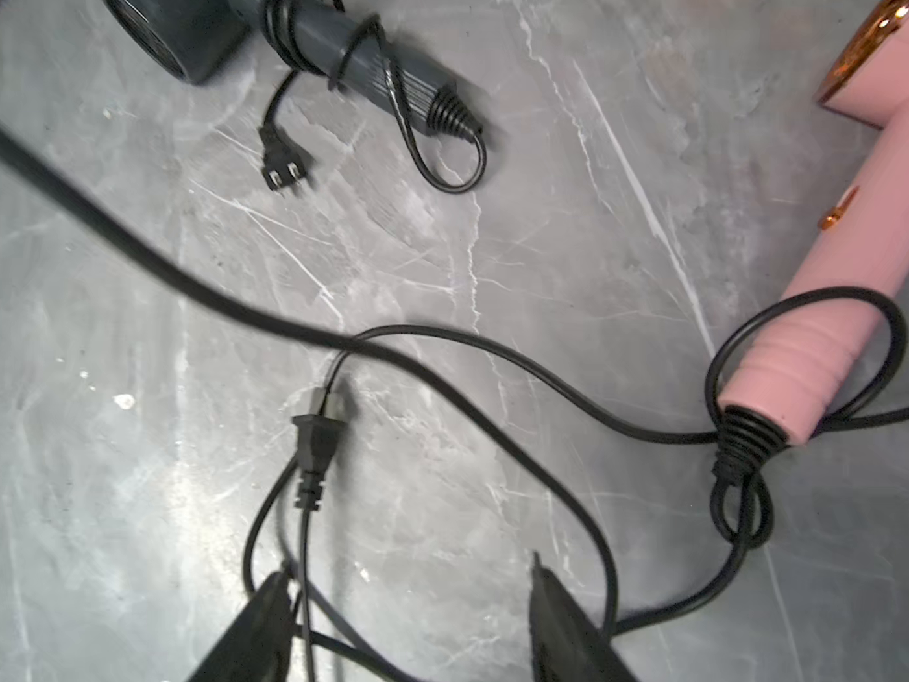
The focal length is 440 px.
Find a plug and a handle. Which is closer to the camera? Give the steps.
Plug: at (282, 159), depth ~ 28.0 cm
Handle: at (801, 357), depth ~ 18.3 cm
Comparison: 18.3 < 28.0
Closer to the camera: handle
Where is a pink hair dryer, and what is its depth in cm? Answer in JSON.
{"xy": [901, 87], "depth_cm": 20.0}
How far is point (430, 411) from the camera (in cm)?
23.9
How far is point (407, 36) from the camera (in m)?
0.309
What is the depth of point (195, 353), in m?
0.272
